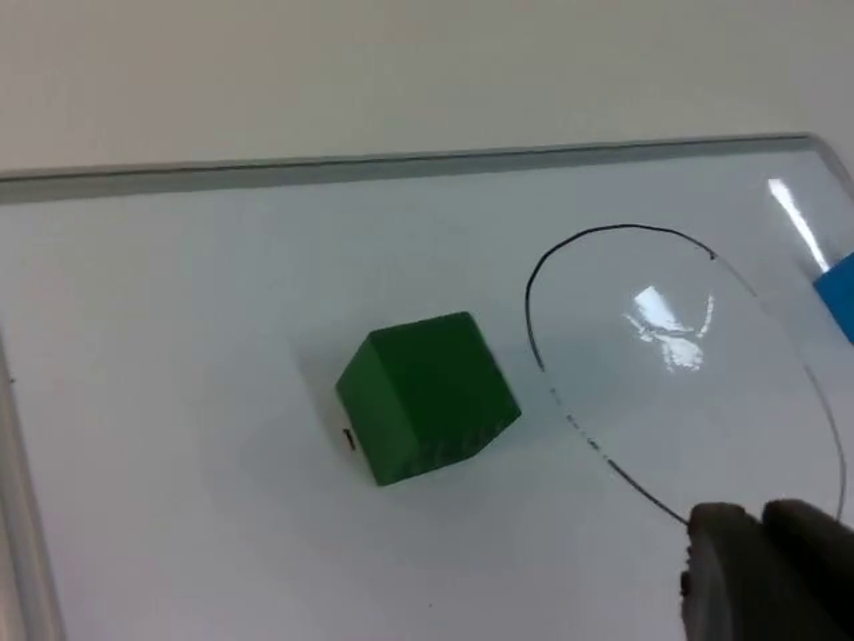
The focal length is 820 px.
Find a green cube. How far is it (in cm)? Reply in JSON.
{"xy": [424, 394], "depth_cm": 31.9}
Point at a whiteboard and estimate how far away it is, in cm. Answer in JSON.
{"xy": [182, 327], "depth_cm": 35.5}
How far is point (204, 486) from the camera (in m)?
0.322
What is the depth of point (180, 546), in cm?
30.7
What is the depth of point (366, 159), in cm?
44.7
